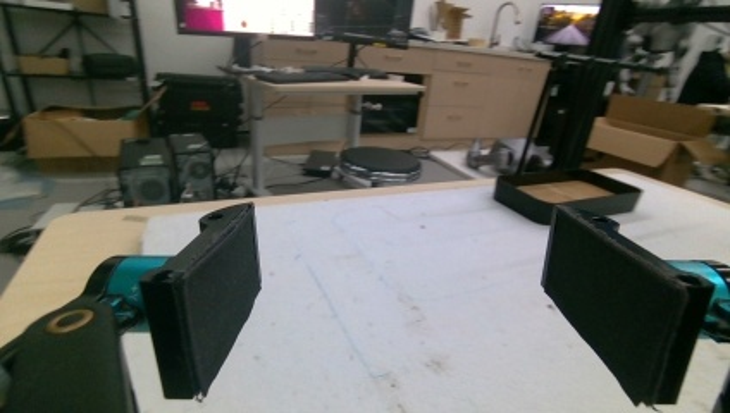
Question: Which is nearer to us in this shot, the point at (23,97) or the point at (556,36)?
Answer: the point at (23,97)

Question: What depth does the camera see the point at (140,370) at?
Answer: approximately 0.7 feet

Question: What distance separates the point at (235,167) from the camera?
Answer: approximately 7.3 feet

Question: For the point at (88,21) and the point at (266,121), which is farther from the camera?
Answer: the point at (88,21)

